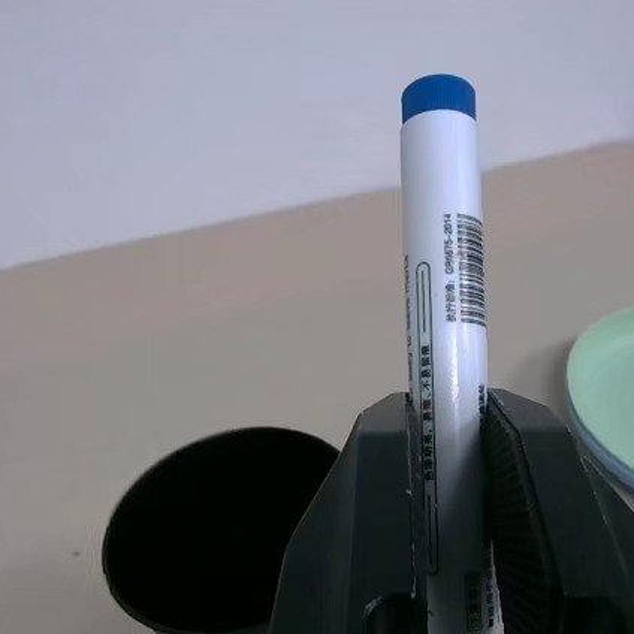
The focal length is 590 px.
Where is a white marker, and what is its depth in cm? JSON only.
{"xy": [437, 138], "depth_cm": 10.4}
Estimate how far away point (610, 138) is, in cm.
80.6
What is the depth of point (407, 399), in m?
0.10
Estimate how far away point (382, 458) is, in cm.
7.3
